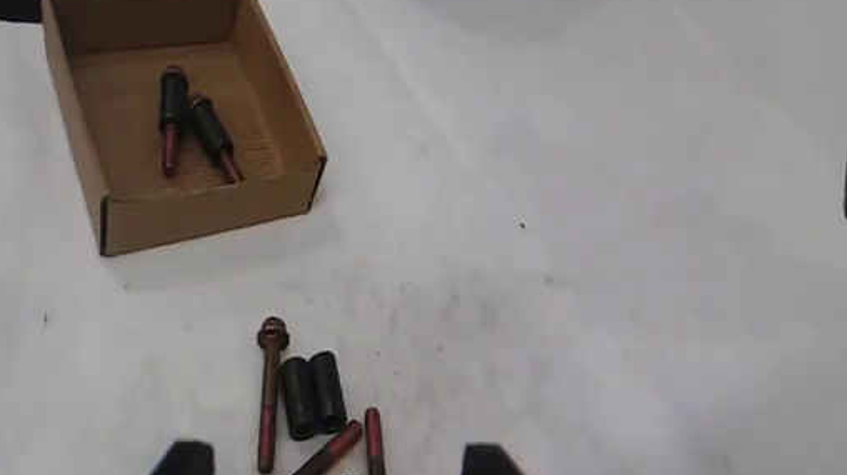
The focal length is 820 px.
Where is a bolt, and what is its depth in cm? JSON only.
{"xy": [272, 337], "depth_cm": 40.3}
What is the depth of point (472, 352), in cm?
43.6
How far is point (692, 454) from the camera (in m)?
0.423
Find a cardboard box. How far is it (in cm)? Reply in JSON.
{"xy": [114, 37], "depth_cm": 49.1}
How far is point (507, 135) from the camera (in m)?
0.532
